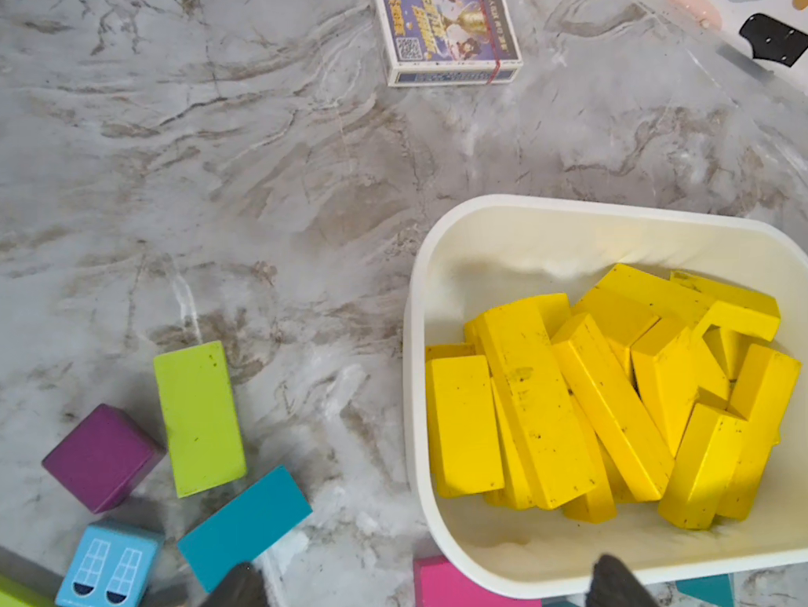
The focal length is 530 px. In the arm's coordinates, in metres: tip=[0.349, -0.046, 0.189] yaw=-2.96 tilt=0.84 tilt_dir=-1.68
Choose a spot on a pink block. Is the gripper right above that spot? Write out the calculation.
Pink block: at (460, 598)
Going straight down, the gripper lands at: (319, 516)
Offset right in the image: about 0.066 m
Offset up in the image: about -0.034 m
Image right, in the arm's axes = (cos(yaw), sin(yaw)) = (cos(-2.96), sin(-2.96)) = (-0.984, -0.181)
Image up, in the arm's axes = (-sin(yaw), cos(yaw)) = (0.181, -0.984)
Move = offset right * image right + offset up * image up = 0.066 * (-0.984, -0.181) + (-0.034) * (0.181, -0.984) = (-0.071, 0.022) m
New position = tip + move = (0.349, -0.046) + (-0.071, 0.022) = (0.278, -0.024) m
Length of the move = sqrt((-0.071)^2 + 0.022^2) = 0.074 m
Lined up (within 0.02 m)? 0.074 >= 0.02, so no
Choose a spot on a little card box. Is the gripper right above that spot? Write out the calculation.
Little card box: at (447, 33)
Going straight down, the gripper lands at: (319, 516)
Offset right in the image: about 0.055 m
Offset up in the image: about 0.251 m
Image right, in the arm's axes = (cos(yaw), sin(yaw)) = (cos(-2.96), sin(-2.96)) = (-0.984, -0.181)
Image up, in the arm's axes = (-sin(yaw), cos(yaw)) = (0.181, -0.984)
Move = offset right * image right + offset up * image up = 0.055 * (-0.984, -0.181) + 0.251 * (0.181, -0.984) = (-0.009, -0.257) m
New position = tip + move = (0.349, -0.046) + (-0.009, -0.257) = (0.340, -0.303) m
Length of the move = sqrt((-0.009)^2 + (-0.257)^2) = 0.257 m
Lined up (within 0.02 m)? 0.257 >= 0.02, so no
